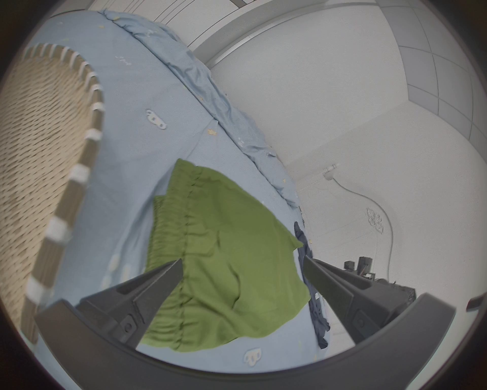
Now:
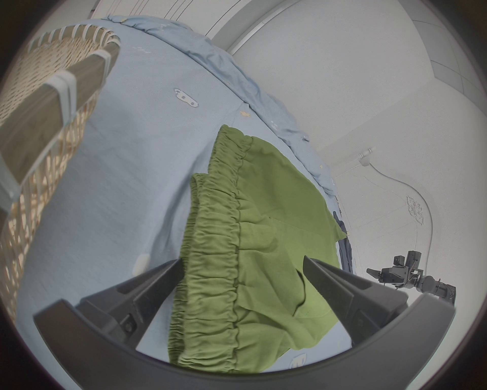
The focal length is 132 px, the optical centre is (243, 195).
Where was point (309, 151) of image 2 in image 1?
[274, 166]
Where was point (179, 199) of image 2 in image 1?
[143, 215]
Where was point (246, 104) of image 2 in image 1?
[216, 121]
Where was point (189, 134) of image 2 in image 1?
[154, 158]
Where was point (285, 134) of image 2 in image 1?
[250, 150]
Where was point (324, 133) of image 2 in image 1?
[293, 148]
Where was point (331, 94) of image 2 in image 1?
[303, 112]
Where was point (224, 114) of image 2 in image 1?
[189, 135]
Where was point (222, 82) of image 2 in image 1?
[195, 98]
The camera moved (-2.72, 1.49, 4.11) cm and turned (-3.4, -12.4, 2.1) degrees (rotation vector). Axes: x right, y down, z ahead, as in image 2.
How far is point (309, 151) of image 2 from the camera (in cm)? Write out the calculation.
Match in image 1: (274, 166)
Lens distortion: too large to triangulate
Estimated depth ≈ 60.5 cm
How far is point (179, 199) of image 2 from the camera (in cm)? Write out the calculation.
Match in image 1: (143, 215)
Lens distortion: too large to triangulate
Estimated depth ≈ 10.6 cm
